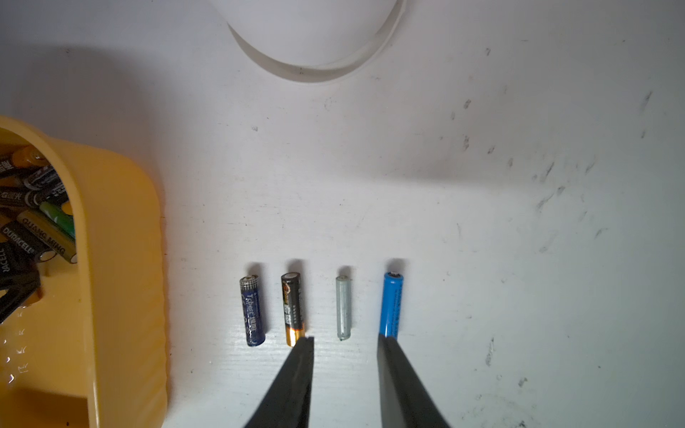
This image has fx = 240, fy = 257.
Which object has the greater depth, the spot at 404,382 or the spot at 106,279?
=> spot at 106,279
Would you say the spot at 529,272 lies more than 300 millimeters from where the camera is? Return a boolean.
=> false
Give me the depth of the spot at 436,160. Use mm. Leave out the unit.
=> 172
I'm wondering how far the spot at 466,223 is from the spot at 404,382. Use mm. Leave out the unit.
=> 135
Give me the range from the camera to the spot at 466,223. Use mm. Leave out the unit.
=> 176
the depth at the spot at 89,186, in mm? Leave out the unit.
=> 130
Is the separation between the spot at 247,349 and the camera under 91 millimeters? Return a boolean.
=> false
